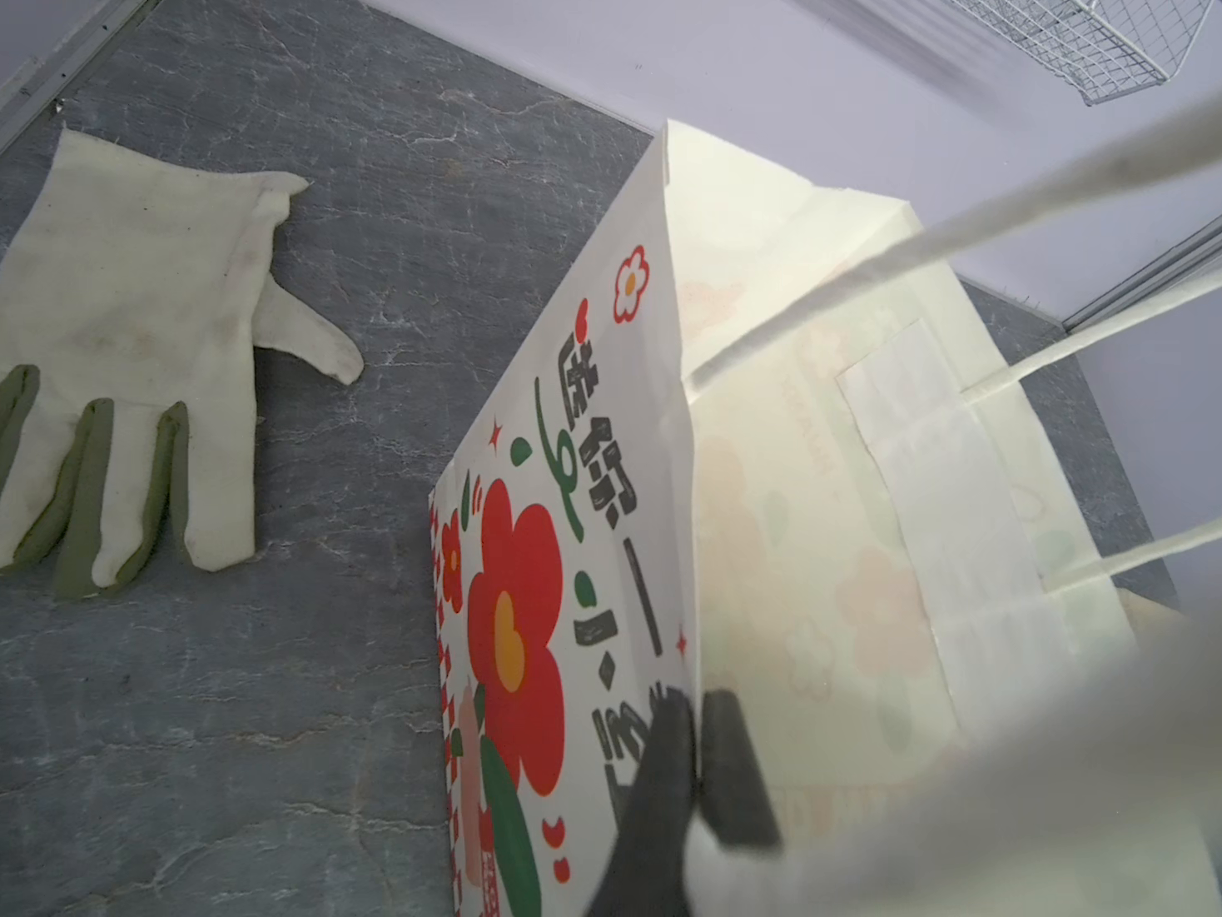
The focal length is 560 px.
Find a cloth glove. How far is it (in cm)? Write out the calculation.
Location: (102, 334)
Endpoints: (37, 561), (257, 172)
Span in pixels = √((257 − 37)² + (561 − 172)²) = 447 px
True span ≈ 24.3 cm
Depth = focal length × true span ÷ span in pixels = 560 × 24.3 ÷ 447 = 30.4 cm
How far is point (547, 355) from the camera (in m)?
0.164
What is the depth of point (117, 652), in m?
0.255
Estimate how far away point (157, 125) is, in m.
0.376
